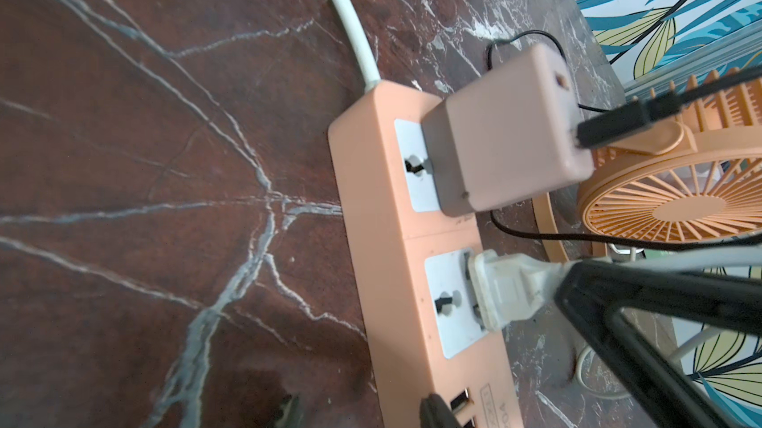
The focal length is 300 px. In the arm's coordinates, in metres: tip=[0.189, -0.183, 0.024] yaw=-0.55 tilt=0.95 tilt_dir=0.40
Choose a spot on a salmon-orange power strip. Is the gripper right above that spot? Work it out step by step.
Salmon-orange power strip: at (401, 267)
Where the gripper would land: (329, 396)
Error right in the image ≈ 0.012 m
Error up in the image ≈ 0.041 m
Image right, in the arm's axes = (cos(yaw), sin(yaw)) = (cos(-0.55), sin(-0.55)) = (0.853, -0.523)
Image up, in the arm's axes = (-sin(yaw), cos(yaw)) = (0.523, 0.853)
Move = error right · image right + error up · image up = 0.012 · (0.853, -0.523) + 0.041 · (0.523, 0.853) = (0.032, 0.029) m
New position = tip + move = (0.189, -0.183) + (0.032, 0.029) = (0.221, -0.154) m
Length of the move = √(0.032² + 0.029²) = 0.043 m
Lined up (within 0.02 m)? 0.043 ≥ 0.02, so no
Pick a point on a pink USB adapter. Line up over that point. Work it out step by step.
Pink USB adapter: at (507, 134)
Where the gripper would land: (329, 396)
Error right in the image ≈ 0.025 m
Error up in the image ≈ 0.078 m
Image right, in the arm's axes = (cos(yaw), sin(yaw)) = (cos(-0.55), sin(-0.55)) = (0.853, -0.523)
Image up, in the arm's axes = (-sin(yaw), cos(yaw)) = (0.523, 0.853)
Move = error right · image right + error up · image up = 0.025 · (0.853, -0.523) + 0.078 · (0.523, 0.853) = (0.062, 0.053) m
New position = tip + move = (0.189, -0.183) + (0.062, 0.053) = (0.251, -0.130) m
Length of the move = √(0.062² + 0.053²) = 0.082 m
Already lined up (within 0.02 m)? 0.082 ≥ 0.02, so no
